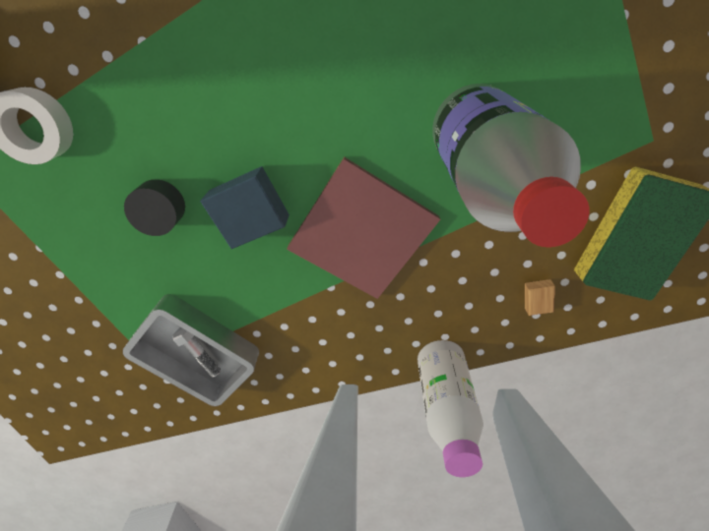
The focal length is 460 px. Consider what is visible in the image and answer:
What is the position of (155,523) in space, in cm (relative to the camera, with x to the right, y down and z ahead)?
(-69.4, 89.9, 160.2)

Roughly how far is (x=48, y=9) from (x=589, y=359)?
138.5 centimetres

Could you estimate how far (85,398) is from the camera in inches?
20.46

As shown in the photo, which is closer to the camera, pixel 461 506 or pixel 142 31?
pixel 142 31

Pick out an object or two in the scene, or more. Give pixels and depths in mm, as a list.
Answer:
- bottle (511,165): 229 mm
- block (245,207): 371 mm
- bolt (196,350): 459 mm
- tile (362,229): 401 mm
- sponge (644,234): 378 mm
- cap (155,207): 378 mm

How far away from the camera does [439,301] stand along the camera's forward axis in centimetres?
44.5

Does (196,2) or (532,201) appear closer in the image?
(532,201)

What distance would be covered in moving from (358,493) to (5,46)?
1.62m

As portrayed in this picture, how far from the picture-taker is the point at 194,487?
1.62 m

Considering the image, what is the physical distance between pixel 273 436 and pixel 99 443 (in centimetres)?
98.3

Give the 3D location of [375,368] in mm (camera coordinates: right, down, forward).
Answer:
(22, 109, 489)

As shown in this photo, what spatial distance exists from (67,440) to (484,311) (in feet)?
1.68

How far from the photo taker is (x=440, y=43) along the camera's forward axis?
33.5cm

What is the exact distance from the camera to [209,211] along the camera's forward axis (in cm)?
37.3

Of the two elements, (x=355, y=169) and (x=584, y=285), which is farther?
(x=584, y=285)

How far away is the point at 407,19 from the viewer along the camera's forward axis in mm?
327

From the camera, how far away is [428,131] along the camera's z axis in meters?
0.37

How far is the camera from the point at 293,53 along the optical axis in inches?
13.38
